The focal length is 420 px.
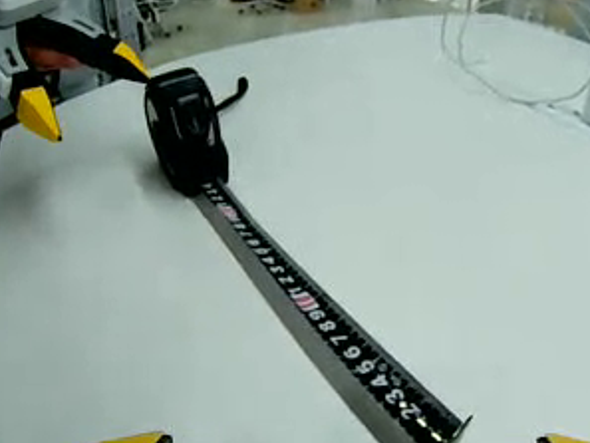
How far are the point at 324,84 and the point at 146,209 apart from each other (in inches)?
10.45

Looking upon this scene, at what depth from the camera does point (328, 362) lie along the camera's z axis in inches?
7.39

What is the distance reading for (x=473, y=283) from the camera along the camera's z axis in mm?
223

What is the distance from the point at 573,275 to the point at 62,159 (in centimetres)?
45.2

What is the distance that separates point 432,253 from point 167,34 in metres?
3.918

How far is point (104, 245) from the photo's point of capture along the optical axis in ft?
0.891

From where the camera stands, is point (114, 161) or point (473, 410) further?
point (114, 161)

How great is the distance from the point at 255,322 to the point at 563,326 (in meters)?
0.168

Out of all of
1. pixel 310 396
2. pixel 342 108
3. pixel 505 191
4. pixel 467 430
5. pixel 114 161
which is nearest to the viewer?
pixel 467 430

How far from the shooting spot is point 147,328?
0.708ft

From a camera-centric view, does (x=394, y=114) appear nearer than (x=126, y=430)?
No

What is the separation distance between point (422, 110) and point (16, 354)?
0.404 metres

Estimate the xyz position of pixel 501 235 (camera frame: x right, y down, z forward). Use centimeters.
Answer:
(13.5, 0.9, 25.2)

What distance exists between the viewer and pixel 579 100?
437 mm

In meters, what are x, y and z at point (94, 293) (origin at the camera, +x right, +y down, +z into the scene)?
(-0.125, 0.043, 0.238)

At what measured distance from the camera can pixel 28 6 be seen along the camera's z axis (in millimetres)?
276

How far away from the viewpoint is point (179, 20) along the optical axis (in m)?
3.898

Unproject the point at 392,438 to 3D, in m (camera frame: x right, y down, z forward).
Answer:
(0.039, 0.092, 0.159)

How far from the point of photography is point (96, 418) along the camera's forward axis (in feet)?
0.567

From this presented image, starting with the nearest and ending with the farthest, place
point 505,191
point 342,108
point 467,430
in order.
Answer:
point 467,430 → point 505,191 → point 342,108

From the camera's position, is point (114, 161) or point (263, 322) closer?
point (263, 322)

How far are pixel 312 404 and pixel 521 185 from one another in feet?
0.768

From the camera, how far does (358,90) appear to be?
44.9cm
